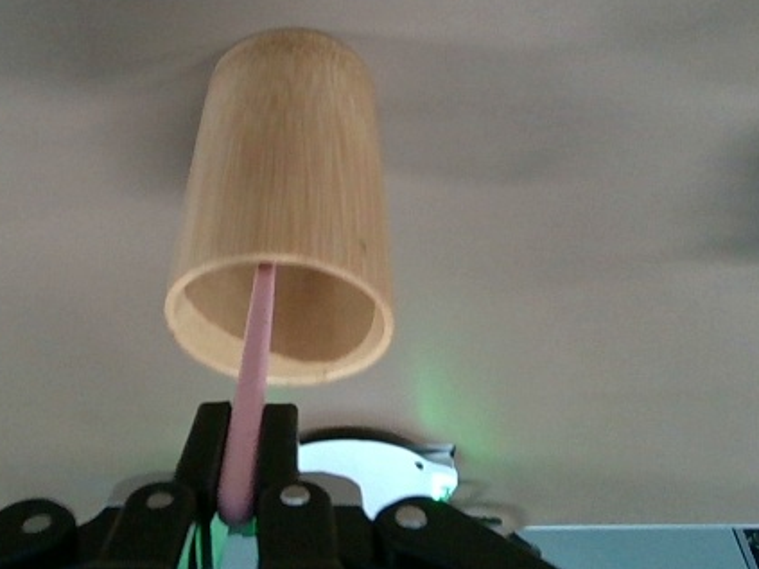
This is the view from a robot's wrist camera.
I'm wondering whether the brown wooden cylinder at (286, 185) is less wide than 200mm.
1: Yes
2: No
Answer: 1
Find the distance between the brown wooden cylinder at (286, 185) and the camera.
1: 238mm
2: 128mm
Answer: 1
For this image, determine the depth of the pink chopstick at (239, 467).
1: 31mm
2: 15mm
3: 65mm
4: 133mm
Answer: 4
